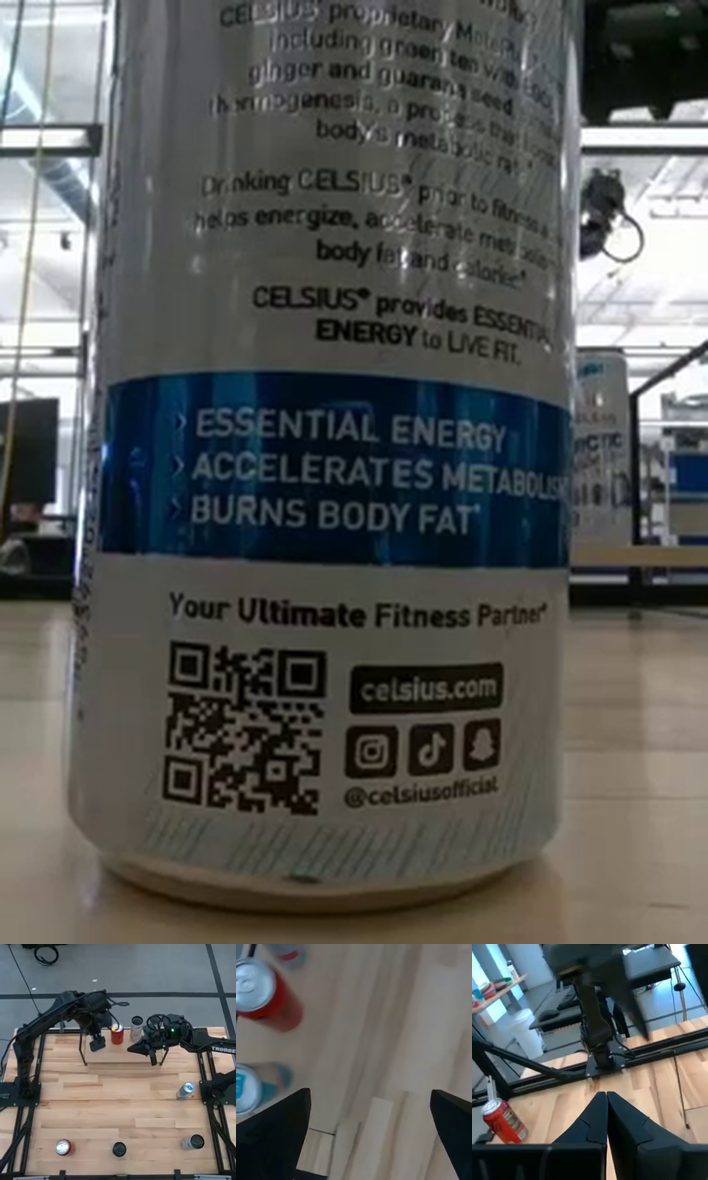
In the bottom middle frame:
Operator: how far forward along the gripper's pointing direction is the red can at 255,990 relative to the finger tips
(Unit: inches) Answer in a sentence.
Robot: The remaining forward travel before the fingers are even with the red can at 255,990 is 5.1 in.
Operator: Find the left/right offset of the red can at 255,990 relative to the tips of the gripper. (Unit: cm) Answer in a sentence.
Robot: Relative to the jaws, the side-to-side position of the red can at 255,990 is 11.4 cm to the left.
